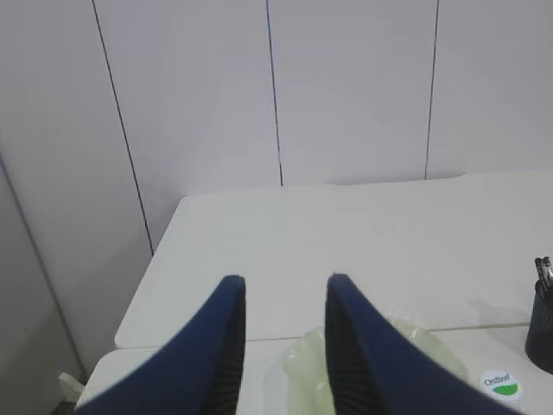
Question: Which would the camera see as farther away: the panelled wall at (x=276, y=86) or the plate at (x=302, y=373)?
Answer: the panelled wall

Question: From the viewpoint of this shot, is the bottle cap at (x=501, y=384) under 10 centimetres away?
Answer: no

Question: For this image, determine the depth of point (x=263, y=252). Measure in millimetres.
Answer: 892 millimetres

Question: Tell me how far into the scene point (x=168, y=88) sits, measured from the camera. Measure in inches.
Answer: 42.2 inches

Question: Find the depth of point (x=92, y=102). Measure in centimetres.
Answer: 108.0 centimetres

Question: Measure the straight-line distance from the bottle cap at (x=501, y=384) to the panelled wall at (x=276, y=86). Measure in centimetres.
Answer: 87.2 centimetres

